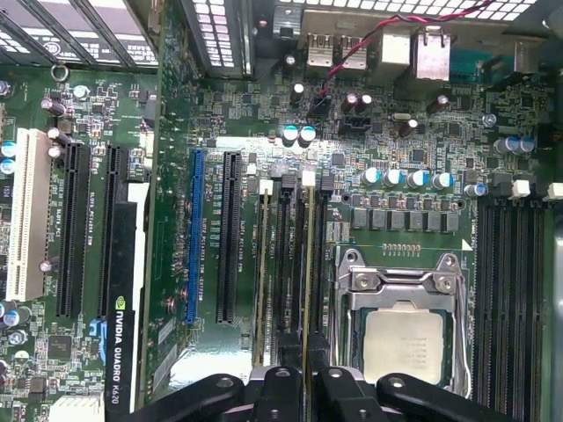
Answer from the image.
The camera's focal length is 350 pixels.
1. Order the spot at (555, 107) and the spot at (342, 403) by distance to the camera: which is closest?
The spot at (342, 403)
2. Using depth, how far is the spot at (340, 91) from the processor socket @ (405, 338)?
Around 14.0 centimetres
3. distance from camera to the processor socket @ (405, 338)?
Around 18.6 centimetres
